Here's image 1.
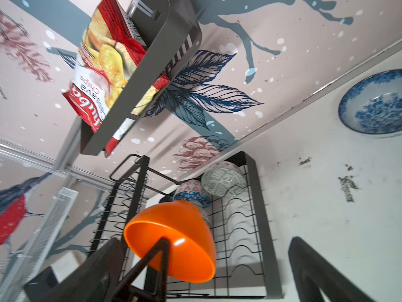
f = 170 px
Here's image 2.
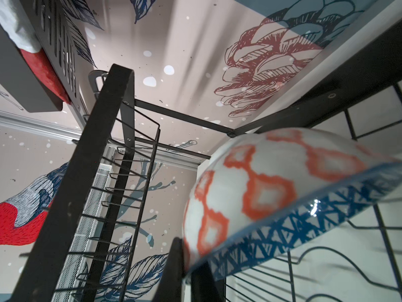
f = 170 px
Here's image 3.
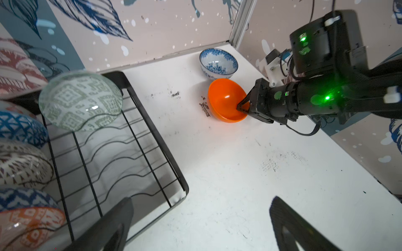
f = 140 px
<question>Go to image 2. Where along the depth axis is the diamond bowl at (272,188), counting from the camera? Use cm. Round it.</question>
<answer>About 6 centimetres.</answer>
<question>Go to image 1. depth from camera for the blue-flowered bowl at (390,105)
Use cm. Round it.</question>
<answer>About 30 centimetres.</answer>
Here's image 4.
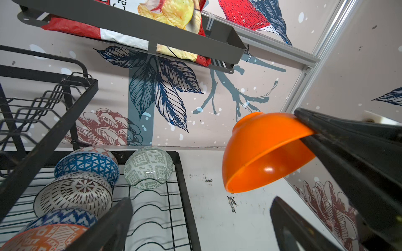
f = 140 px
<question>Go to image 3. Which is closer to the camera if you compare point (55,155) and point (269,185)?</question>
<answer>Point (55,155).</answer>
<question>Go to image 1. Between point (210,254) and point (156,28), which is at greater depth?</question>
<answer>Point (156,28).</answer>
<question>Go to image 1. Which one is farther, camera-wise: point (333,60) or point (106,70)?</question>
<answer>Point (333,60).</answer>
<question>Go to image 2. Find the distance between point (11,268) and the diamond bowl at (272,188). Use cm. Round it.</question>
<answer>About 76 centimetres.</answer>
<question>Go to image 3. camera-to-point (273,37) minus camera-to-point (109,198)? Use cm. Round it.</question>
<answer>About 27 centimetres.</answer>
